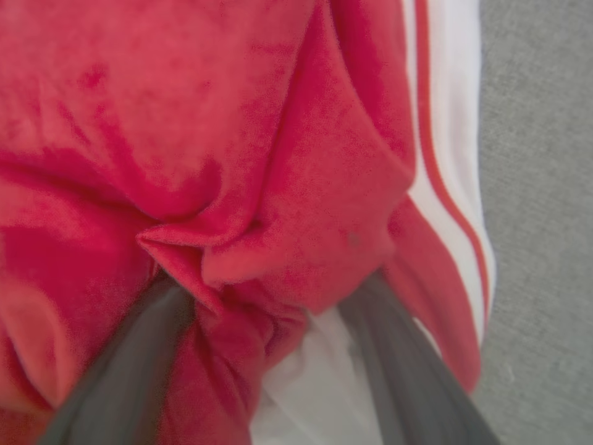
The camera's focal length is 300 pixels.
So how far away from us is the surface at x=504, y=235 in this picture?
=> 110 millimeters
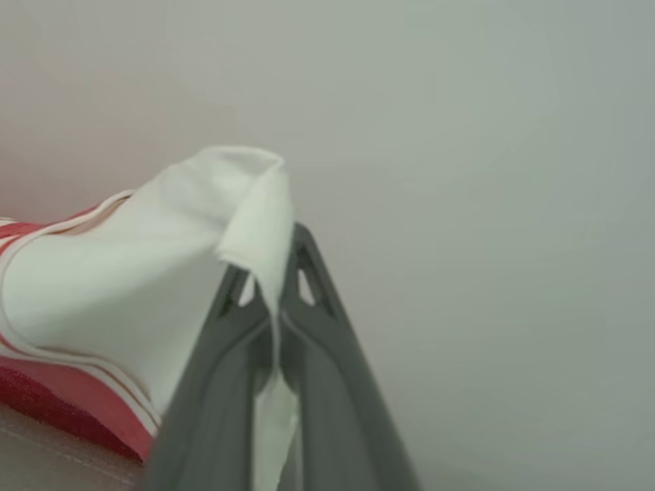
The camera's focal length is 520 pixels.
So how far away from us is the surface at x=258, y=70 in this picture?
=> 241 millimeters
